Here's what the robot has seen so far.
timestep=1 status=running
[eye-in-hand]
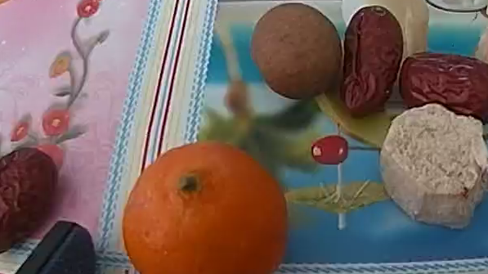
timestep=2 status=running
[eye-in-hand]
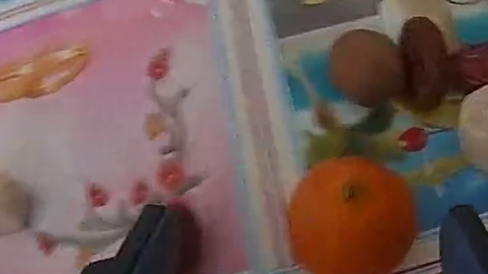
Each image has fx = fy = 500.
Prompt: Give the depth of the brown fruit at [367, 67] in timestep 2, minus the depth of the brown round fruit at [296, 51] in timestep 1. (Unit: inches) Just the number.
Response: 1.1

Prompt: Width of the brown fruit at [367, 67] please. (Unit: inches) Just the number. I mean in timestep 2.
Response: 0.9

